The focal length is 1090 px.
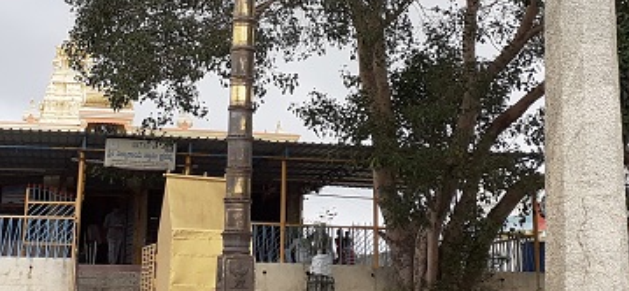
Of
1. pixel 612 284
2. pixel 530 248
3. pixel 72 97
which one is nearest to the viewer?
pixel 612 284

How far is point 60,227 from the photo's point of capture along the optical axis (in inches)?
726

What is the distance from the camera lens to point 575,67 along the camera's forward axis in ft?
17.9

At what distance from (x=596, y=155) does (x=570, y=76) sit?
1.37ft

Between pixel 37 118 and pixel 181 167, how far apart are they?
32.1ft

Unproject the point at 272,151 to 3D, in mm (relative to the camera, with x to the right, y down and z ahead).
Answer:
(-750, 105, 19274)

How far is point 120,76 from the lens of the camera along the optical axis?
15.1 metres

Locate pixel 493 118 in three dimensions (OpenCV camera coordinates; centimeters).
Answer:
(254, -39, 1559)

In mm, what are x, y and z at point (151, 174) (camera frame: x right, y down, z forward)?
(-2999, 530, 19928)

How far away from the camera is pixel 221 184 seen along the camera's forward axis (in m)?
11.3

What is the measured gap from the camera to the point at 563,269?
530 cm

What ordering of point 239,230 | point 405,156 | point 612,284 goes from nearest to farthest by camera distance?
point 612,284 → point 239,230 → point 405,156

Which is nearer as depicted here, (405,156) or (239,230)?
(239,230)

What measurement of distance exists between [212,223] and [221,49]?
4454 mm

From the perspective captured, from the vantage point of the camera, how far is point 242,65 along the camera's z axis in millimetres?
10490

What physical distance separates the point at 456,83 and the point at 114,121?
499 inches

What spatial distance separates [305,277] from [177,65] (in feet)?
15.0

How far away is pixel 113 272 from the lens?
18282mm

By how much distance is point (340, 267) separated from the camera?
59.0ft

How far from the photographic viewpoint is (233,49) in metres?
10.6

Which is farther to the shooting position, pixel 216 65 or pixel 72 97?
pixel 72 97

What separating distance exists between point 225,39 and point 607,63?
10219 mm

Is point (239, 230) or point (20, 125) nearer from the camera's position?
point (239, 230)
